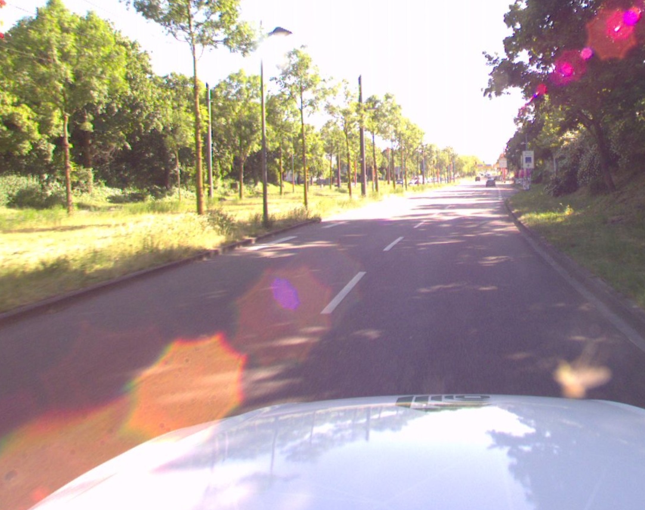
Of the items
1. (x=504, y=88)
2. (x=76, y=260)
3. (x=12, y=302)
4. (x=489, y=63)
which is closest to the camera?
(x=12, y=302)

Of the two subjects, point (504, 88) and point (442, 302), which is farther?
point (504, 88)

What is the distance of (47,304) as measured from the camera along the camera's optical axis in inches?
308

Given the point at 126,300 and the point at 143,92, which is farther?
the point at 143,92

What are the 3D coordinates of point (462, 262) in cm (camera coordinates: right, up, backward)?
(262, -16, -1044)

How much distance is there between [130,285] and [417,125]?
54.5 metres

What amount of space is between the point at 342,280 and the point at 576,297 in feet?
11.9

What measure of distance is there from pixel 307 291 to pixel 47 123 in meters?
35.3

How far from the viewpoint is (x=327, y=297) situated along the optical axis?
25.9 ft

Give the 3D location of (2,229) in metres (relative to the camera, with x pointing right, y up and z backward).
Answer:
(-9.73, 0.95, -20.64)

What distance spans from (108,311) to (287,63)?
17.8 meters

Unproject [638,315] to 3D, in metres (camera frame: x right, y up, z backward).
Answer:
(3.22, -0.64, -5.51)

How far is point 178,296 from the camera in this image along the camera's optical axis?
8.55m

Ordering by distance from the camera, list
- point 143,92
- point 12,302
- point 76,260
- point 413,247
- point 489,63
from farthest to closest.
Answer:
point 143,92, point 489,63, point 413,247, point 76,260, point 12,302

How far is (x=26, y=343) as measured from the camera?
6.54 m

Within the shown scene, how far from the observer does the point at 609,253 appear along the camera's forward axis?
9.17 meters

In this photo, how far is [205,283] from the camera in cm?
967

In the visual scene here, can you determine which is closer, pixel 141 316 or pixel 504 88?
pixel 141 316

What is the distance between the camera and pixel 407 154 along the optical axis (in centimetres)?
6131

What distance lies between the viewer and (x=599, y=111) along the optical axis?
11.5 metres

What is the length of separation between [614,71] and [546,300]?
7.16 metres

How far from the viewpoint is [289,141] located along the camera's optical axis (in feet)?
206

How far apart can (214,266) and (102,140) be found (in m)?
39.1
